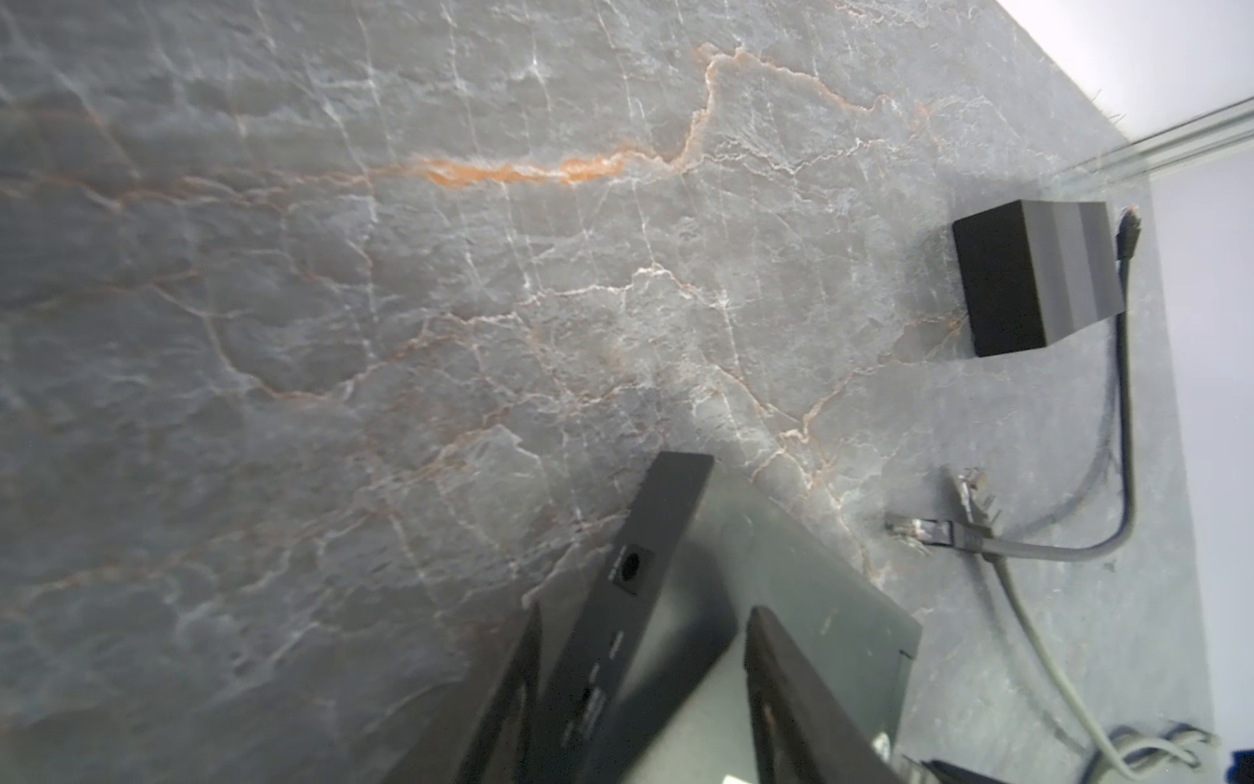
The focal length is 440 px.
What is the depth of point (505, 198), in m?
0.108
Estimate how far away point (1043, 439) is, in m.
0.263
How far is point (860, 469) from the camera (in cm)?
17.0
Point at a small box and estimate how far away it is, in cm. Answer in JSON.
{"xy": [1034, 249], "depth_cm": 20.5}
